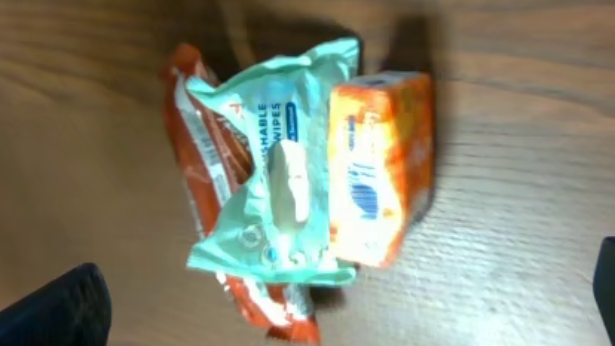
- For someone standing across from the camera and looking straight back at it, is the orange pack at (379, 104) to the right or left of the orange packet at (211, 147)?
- Left.
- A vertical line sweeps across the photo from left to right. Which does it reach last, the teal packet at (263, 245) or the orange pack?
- The orange pack.
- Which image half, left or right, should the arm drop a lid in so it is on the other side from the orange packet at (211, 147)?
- Right.
